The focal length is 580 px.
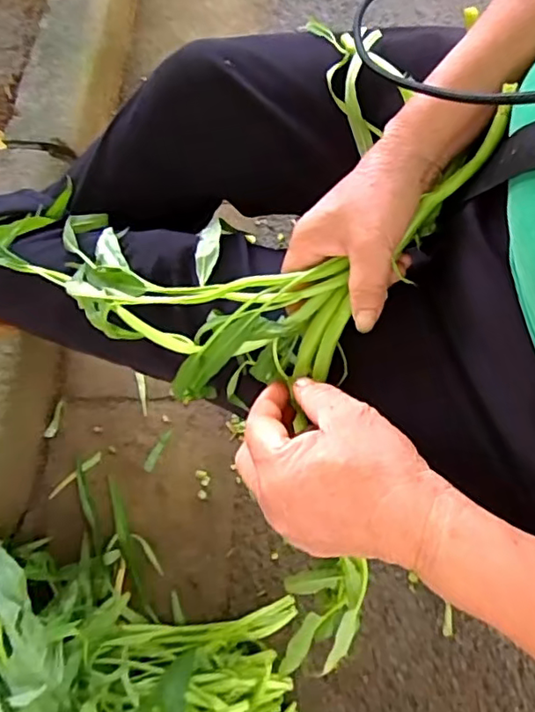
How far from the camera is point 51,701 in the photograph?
2.028 ft

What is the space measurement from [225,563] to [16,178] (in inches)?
22.83

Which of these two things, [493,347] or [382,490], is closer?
[382,490]

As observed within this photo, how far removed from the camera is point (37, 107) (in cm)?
82.9

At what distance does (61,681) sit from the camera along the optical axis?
0.629 m

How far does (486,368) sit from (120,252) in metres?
0.308

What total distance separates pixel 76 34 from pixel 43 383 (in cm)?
54.0

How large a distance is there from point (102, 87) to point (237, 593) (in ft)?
2.470

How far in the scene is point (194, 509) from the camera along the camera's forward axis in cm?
80.8

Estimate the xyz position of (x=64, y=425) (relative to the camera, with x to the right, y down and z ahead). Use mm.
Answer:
(-259, 77, 843)

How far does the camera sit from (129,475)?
0.811m

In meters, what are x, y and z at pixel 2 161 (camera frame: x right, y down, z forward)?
(-0.359, -0.280, 0.814)

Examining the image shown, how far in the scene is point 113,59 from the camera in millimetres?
925

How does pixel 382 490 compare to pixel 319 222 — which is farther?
pixel 319 222

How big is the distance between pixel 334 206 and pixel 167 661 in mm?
589

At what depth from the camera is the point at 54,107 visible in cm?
83.2

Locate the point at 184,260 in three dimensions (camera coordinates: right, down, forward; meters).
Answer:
(-0.061, -0.080, 0.453)

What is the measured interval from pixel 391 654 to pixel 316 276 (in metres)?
0.564

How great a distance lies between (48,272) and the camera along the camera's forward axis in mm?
523

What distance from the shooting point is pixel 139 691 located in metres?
0.665
